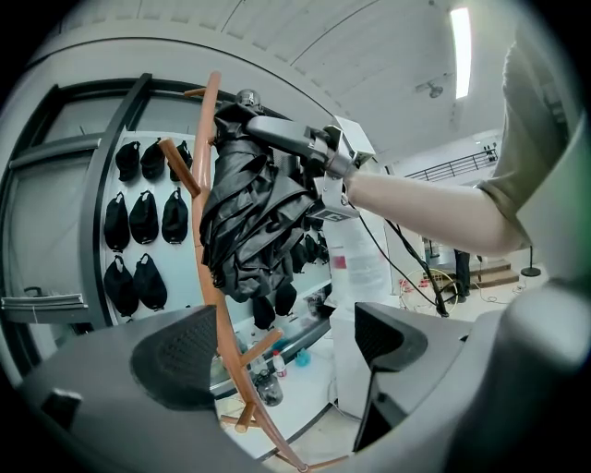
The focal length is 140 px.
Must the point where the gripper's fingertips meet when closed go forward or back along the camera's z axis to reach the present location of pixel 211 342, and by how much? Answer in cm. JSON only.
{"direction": "back", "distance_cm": 2.3}

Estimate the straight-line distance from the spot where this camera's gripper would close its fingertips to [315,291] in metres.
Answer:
1.22

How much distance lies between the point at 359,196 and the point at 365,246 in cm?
38.0

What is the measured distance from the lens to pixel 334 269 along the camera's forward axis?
621mm

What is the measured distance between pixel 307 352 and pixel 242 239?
1097 millimetres

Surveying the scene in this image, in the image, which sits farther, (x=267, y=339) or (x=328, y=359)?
(x=328, y=359)

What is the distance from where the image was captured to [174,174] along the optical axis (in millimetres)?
562

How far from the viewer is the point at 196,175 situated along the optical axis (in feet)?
0.59

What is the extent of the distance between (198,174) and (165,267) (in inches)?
24.92

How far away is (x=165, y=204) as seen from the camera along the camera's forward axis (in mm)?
540

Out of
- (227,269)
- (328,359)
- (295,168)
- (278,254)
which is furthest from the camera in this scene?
(328,359)

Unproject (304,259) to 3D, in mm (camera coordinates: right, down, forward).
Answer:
(71, 162, 1015)

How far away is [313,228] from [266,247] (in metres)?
1.11

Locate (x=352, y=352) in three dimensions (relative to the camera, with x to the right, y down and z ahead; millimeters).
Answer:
(268, 536, 511)

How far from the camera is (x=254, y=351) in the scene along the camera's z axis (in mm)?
177

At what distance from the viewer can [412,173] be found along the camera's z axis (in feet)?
13.16

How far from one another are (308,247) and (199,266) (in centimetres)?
98.1

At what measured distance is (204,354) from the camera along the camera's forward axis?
7.4 centimetres

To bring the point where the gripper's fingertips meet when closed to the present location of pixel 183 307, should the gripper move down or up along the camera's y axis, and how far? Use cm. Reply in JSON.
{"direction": "down", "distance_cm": 29.6}

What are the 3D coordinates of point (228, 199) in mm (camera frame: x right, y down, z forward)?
(-61, -35, 119)

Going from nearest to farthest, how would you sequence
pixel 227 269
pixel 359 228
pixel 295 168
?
pixel 227 269 → pixel 295 168 → pixel 359 228

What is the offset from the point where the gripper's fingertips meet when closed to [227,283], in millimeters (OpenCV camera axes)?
(-72, -9, 13)

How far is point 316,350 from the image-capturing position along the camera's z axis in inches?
33.25

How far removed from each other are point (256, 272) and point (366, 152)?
21.9cm

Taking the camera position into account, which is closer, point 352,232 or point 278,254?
point 278,254

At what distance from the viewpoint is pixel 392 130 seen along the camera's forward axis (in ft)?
6.00

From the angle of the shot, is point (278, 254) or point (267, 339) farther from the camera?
point (267, 339)
